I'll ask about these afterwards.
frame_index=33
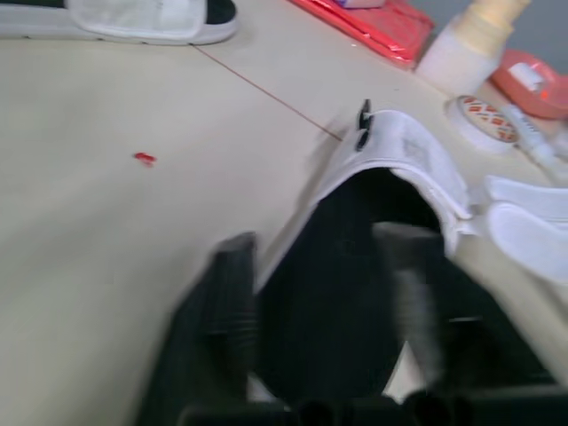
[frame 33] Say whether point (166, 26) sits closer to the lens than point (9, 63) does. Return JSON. {"answer": false}
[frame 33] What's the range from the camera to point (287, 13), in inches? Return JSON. {"answer_in": 15.9}
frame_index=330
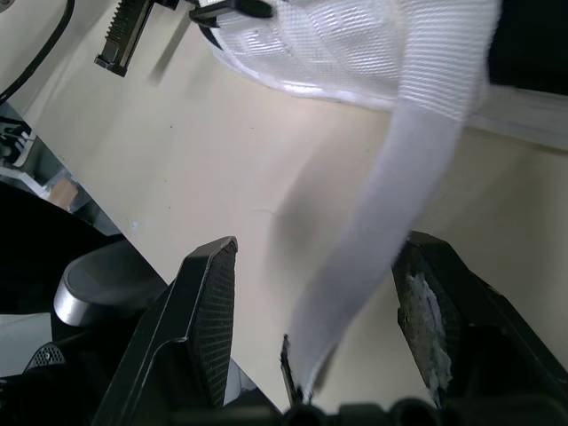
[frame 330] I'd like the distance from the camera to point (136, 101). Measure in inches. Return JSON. {"answer_in": 7.7}
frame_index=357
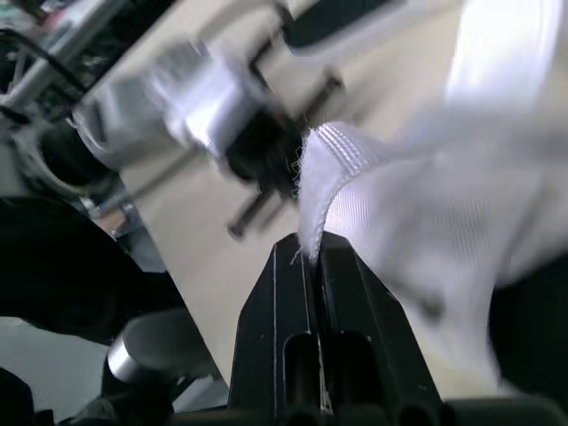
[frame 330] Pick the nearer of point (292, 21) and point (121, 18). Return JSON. {"answer": "point (292, 21)"}
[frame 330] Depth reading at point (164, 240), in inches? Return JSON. {"answer_in": 6.6}
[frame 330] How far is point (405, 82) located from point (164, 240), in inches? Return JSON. {"answer_in": 5.2}
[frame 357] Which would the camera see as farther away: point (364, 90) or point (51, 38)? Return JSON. {"answer": "point (51, 38)"}
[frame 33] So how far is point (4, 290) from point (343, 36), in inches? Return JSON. {"answer_in": 16.7}
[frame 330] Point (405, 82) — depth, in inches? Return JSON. {"answer_in": 2.9}
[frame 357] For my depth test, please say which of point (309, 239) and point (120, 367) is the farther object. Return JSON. {"answer": "point (120, 367)"}
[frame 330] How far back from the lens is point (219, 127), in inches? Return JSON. {"answer_in": 6.3}
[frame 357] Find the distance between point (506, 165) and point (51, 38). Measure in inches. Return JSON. {"answer_in": 53.1}
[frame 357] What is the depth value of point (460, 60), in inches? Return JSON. {"answer_in": 6.9}
